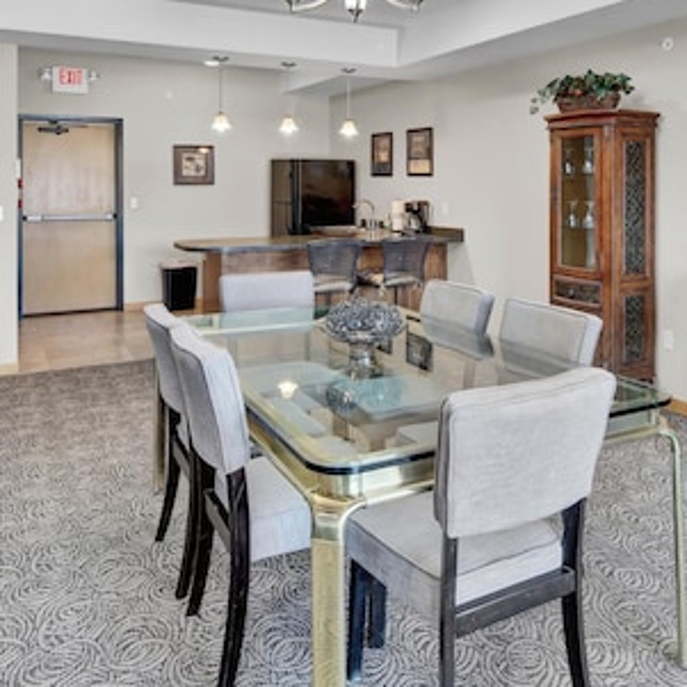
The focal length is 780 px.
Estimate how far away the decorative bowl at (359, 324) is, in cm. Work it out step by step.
Endpoints: (324, 316), (405, 325)
Physical span: about 28.4 cm
Span in pixels = sqrt((405 - 324)^2 + (325 - 316)^2) = 81 px
Depth = focal length * physical span / span in pixels = 780 * 28.4 / 81 = 273.5 cm
